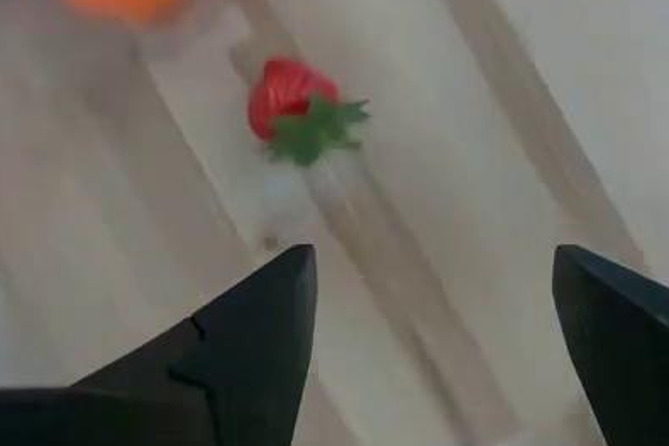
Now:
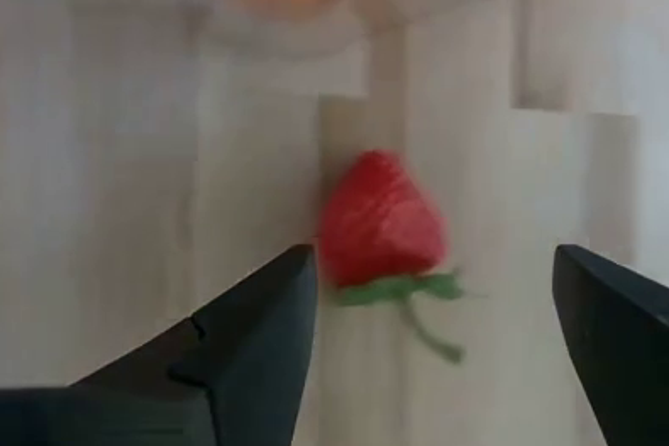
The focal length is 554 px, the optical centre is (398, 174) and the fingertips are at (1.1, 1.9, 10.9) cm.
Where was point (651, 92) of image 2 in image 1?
out of view
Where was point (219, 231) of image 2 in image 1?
[216, 158]
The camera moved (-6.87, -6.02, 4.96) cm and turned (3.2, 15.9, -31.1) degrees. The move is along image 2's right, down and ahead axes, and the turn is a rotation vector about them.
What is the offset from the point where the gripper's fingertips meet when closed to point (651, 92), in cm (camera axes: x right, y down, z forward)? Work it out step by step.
Match in image 1: out of view, so can't triangulate
Depth by eye ≈ 17.4 cm
Right of the camera = (x - centre x) · depth / focal length = (651 - 398) · 17.4 / 554 = 7.9 cm
Down from the camera = (y - centre y) · depth / focal length = (92 - 174) · 17.4 / 554 = -2.6 cm
Offset = (right, down, depth) - fingertips = (7.9, -2.6, 17.4) - (1.1, 1.9, 10.9) = (6.8, -4.5, 6.5) cm
Between the fingers? no
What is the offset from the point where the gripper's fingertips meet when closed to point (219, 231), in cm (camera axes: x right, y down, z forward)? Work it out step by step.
Match in image 1: (216, 158)
Lens distortion: small
With the camera's turn undone = (216, 158) rotated by (-3.2, -15.9, 31.1) degrees = (66, 39)
Parallax in y = 39 - 231 = -192 px
Pixels from centre = 39 - 174 = -135 px
Depth = (focal length · move down - pixels from centre · move ahead) / parallax = (554 · (-6.02) - (-135) · 4.96) / (-192) = (-3335.08 - (-669.6)) / (-192) = -2665.48 / (-192) = 13.9 cm
Right of the camera = (x - centre x) · depth / focal length = (219 - 398) · 13.9 / 554 = -4.5 cm
Down from the camera = (y - centre y) · depth / focal length = (231 - 174) · 13.9 / 554 = 1.4 cm
Offset = (right, down, depth) - fingertips = (-4.5, 1.4, 13.9) - (1.1, 1.9, 10.9) = (-5.6, -0.5, 3.0) cm
Between the fingers? no
